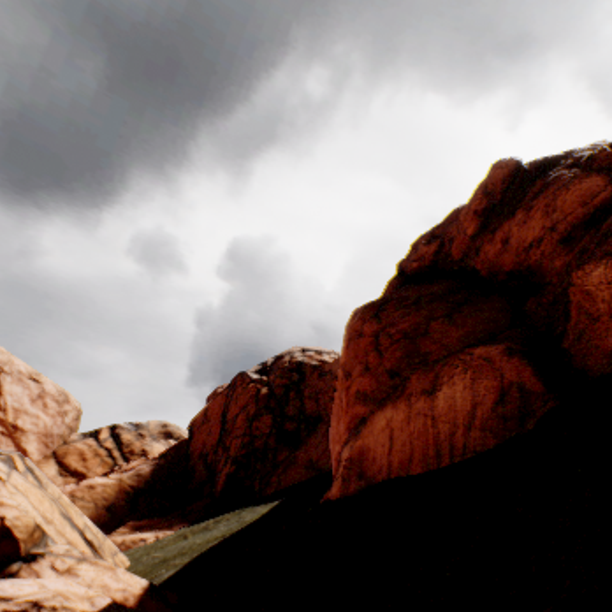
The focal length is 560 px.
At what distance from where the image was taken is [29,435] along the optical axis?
5767cm

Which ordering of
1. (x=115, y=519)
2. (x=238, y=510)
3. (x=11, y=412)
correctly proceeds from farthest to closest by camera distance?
(x=11, y=412) > (x=115, y=519) > (x=238, y=510)

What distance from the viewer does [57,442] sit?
60745 mm

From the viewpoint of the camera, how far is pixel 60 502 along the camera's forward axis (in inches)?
770

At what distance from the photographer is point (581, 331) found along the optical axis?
13789 millimetres

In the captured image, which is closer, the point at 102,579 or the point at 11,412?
the point at 102,579

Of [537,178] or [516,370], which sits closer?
[516,370]

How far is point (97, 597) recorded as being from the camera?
11.9 meters

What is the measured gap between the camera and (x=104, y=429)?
6438cm

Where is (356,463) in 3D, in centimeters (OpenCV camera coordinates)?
(133, 450, 1616)

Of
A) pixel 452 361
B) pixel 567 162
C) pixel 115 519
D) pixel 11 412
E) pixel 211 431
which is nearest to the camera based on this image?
pixel 452 361

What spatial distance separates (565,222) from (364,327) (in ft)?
19.1

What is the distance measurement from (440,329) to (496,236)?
2920mm

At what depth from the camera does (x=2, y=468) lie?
17395 mm

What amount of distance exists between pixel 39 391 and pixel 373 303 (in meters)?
55.3

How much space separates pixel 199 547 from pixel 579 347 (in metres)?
14.5

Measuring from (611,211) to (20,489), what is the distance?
1838 cm

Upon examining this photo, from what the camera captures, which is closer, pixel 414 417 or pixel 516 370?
pixel 516 370

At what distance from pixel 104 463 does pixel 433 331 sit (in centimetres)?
5223

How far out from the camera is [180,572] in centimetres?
1788

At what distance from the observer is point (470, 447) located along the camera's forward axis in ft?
47.2

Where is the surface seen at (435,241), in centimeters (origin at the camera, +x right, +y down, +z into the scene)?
(382, -190, 1847)

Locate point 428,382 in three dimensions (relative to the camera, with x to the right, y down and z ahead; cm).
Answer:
(307, 206, 1537)
